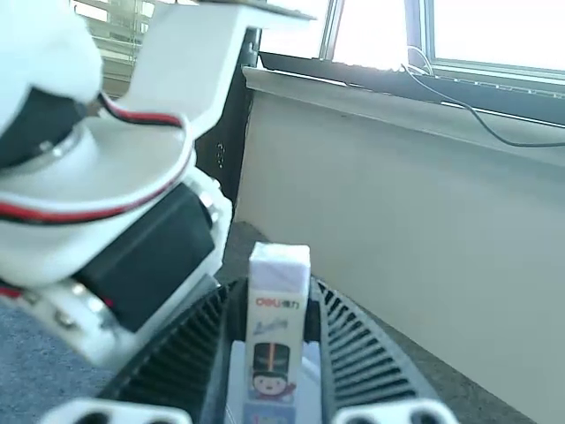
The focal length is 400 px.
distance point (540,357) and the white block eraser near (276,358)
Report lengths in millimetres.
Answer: 390
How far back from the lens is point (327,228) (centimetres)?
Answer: 59.6
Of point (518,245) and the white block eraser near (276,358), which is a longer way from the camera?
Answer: point (518,245)
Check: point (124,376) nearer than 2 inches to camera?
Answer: Nope.
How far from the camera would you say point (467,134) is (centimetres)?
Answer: 41.5
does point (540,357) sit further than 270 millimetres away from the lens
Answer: Yep.
